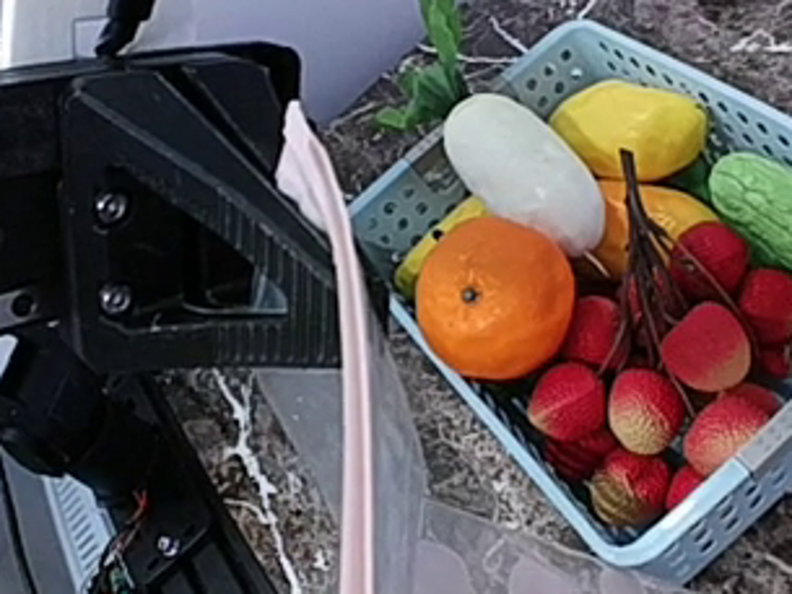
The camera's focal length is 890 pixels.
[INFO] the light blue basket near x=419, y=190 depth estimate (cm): 53.8
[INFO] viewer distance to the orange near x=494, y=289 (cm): 37.8
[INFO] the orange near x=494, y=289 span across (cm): 6.8
